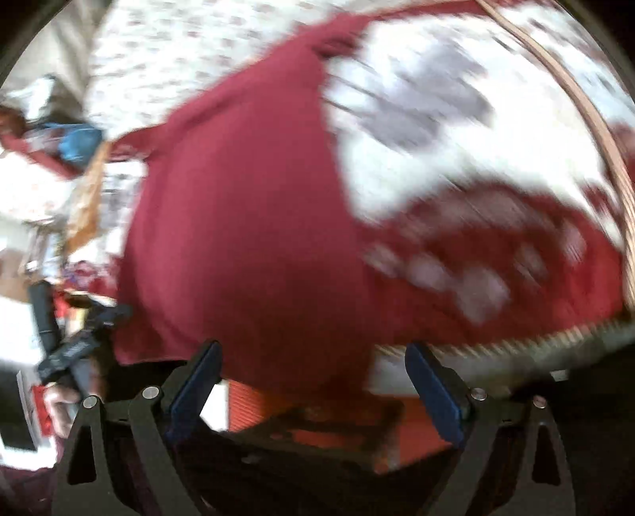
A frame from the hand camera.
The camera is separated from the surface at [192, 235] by 21 cm.
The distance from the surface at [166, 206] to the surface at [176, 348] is 17 cm.
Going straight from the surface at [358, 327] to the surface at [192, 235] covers 17 cm.
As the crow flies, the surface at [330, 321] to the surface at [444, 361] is 7 cm.
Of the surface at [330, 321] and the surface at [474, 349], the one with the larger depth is the surface at [330, 321].
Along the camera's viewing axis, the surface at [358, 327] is 13 cm out.
